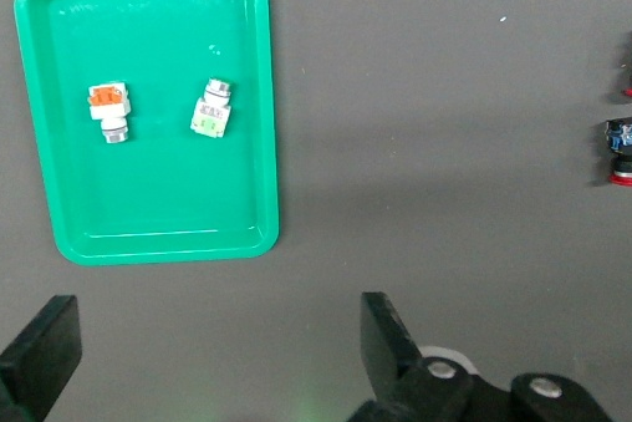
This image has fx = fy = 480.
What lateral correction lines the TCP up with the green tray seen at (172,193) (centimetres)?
That's 8.7 centimetres left.

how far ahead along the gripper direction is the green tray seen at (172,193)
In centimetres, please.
It's 41.4 centimetres.

